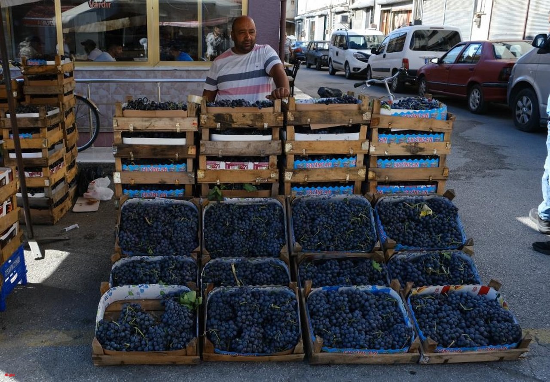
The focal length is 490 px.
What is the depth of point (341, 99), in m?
4.246
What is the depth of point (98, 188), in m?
5.863
